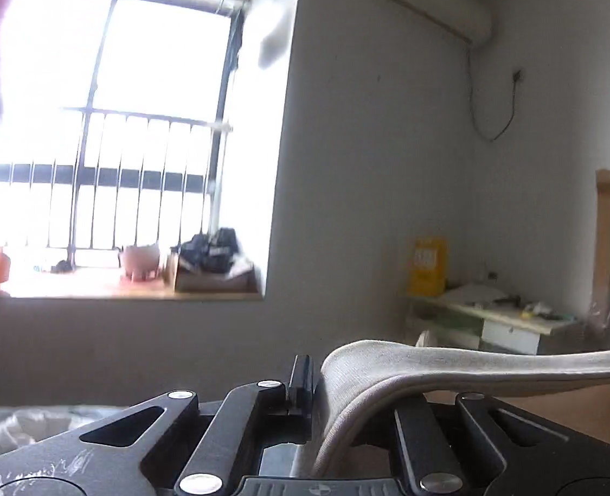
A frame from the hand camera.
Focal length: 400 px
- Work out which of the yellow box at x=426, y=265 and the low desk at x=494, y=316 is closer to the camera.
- the low desk
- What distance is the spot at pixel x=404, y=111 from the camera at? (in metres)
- around 1.88 meters
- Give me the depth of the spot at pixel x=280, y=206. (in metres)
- around 1.62 meters
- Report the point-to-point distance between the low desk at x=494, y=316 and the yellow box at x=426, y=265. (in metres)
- around 0.42 meters
